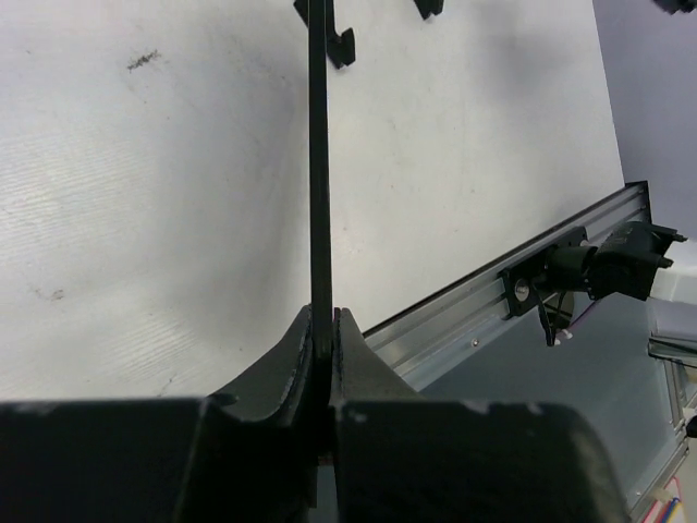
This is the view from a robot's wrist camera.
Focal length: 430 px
how far away is the spot at pixel 616,44 from the camera in this shot
Answer in a sentence.

The camera sees the spot at pixel 616,44 at a depth of 714 mm.

how much further back is the spot at pixel 477,162 compared to the spot at pixel 350,201
Answer in a sentence.

The distance from the camera to the spot at pixel 477,162 minus the distance to the spot at pixel 350,201 comes out to 99 mm.

Depth reading at the spot at pixel 683,414? Answer in a sentence.

The distance from the camera to the spot at pixel 683,414 is 874 mm.

Find the distance between the spot at pixel 83,265 and the camera. Answer in a sentence.

Looking through the camera, the spot at pixel 83,265 is about 310 mm away.

How far is it from the spot at pixel 683,414 over to the spot at pixel 83,265? Answer in a sentence.

Going straight from the spot at pixel 683,414 to the spot at pixel 83,265 covers 1096 mm.

Find the real distance, not the image one, between the spot at pixel 616,44 and the spot at pixel 161,393. Answer in a sentence.

The spot at pixel 161,393 lies at a distance from the spot at pixel 616,44 of about 856 mm.

Estimate the distance from the camera to the spot at pixel 676,356. Answer in a sentence.

The estimated depth of the spot at pixel 676,356 from the camera is 757 mm.

